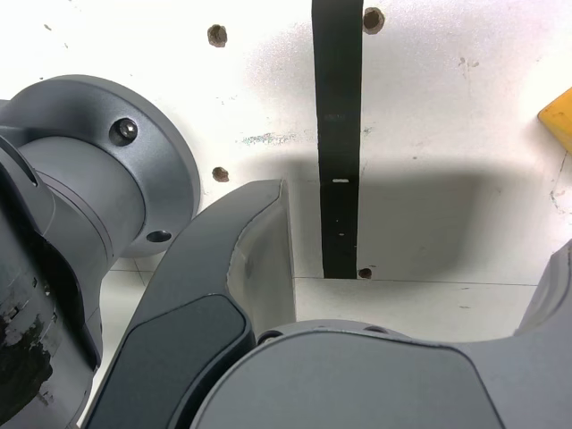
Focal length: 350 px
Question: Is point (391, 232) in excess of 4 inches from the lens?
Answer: Yes

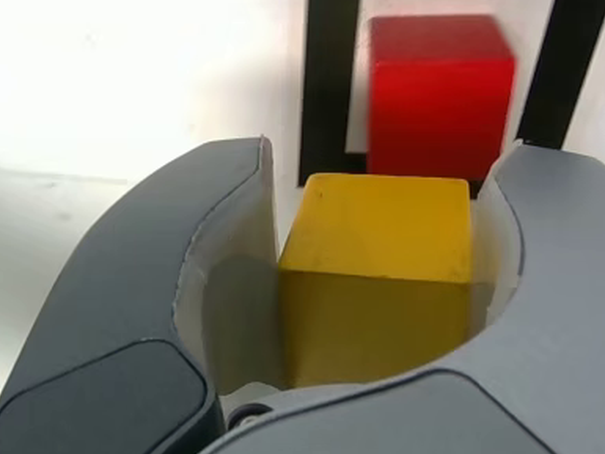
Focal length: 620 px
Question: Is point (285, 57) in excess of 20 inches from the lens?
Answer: No

